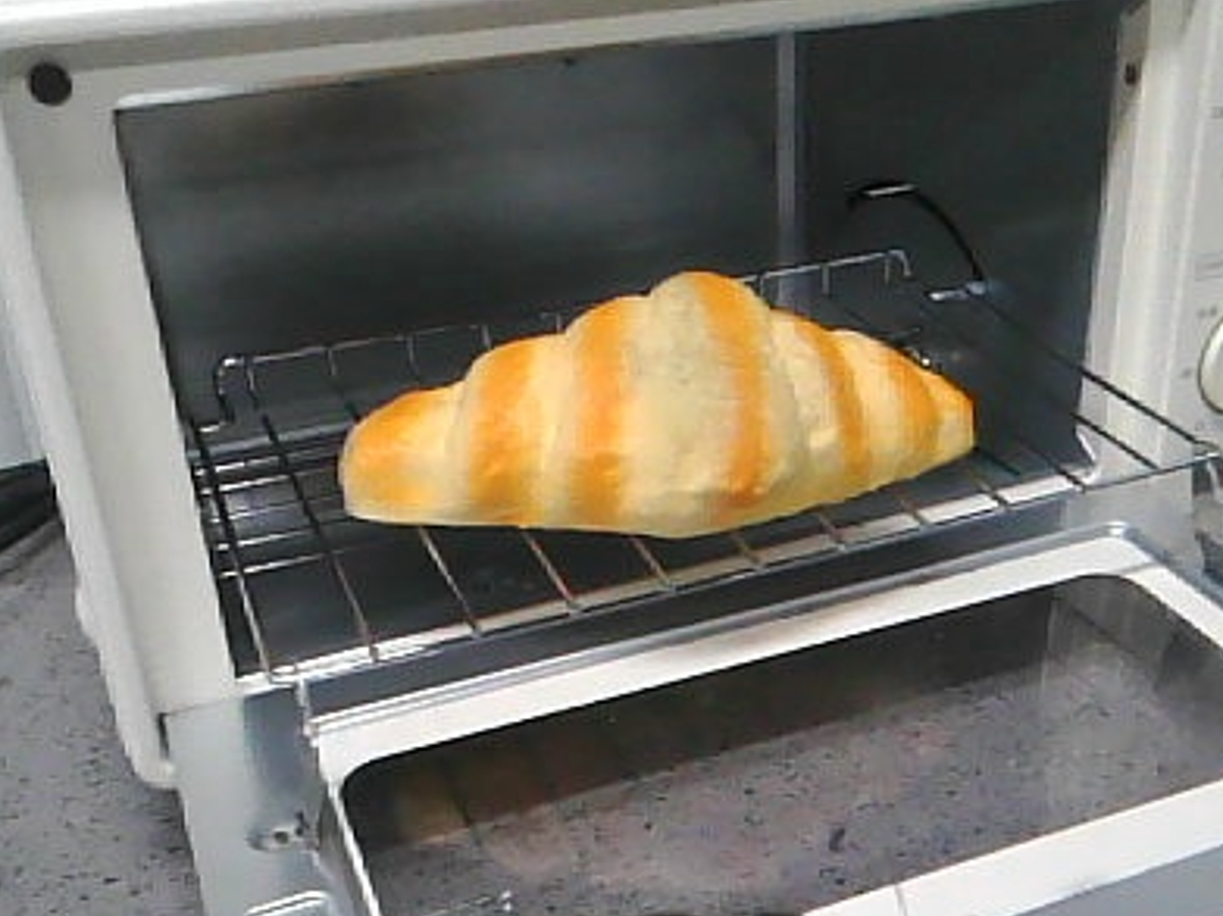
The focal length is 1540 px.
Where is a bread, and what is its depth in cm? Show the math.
Location: (689, 414)
Endpoints: (347, 491), (896, 354)
Apparent size = sqrt((896 - 347)^2 + (491 - 354)^2) = 566 px
True size ≈ 13.6 cm
Depth = focal length * true size / apparent size = 1540 * 13.6 / 566 = 37.0 cm
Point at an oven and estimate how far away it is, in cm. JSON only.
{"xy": [986, 714], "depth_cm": 43.2}
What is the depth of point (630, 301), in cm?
37.2
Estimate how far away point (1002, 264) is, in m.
0.49
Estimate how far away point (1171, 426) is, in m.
0.42
